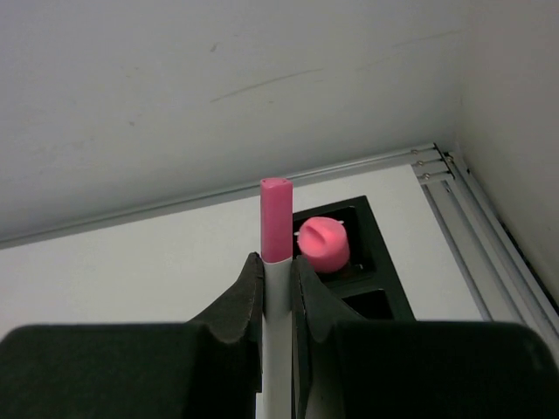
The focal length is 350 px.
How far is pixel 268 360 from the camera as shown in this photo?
0.133 metres

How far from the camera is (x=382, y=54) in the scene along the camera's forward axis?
0.479 meters

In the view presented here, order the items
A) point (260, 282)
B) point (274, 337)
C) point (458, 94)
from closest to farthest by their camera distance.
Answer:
point (260, 282), point (274, 337), point (458, 94)

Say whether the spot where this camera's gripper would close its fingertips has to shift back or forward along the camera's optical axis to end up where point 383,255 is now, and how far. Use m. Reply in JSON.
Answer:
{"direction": "forward", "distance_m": 0.139}

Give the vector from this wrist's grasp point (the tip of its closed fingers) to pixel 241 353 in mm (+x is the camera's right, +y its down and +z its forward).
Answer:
(-5, 2, -91)

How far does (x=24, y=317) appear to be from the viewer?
0.503 metres

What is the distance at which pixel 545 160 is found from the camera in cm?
37.2

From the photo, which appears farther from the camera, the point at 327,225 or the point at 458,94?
the point at 458,94

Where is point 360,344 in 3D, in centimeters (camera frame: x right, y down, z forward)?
(0.8, 1.4, 3.7)

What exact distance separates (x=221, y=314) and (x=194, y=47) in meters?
0.462

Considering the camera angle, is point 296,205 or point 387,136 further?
point 387,136

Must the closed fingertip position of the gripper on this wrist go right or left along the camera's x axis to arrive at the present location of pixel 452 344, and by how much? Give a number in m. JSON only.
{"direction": "right", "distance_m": 0.019}

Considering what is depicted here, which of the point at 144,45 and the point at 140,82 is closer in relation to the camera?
the point at 144,45

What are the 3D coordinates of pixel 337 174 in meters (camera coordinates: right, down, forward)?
(0.086, -0.066, 0.570)

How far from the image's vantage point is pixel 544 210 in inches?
15.34

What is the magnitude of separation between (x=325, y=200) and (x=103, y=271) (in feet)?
1.177

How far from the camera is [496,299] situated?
1.259ft

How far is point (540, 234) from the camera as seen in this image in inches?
15.91

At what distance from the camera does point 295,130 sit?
1.826ft

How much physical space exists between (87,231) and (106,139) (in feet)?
0.596

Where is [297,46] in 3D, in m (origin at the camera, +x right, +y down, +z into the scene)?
(0.016, -0.228, 0.466)

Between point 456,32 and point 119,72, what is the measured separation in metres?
0.468

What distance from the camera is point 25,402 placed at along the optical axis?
0.029 m

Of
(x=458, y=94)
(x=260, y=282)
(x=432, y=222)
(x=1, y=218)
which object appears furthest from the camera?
(x=1, y=218)

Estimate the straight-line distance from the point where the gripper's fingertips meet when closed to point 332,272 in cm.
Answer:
16.0

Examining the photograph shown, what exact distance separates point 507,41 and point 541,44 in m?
0.056

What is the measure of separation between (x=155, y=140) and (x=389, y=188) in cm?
37.5
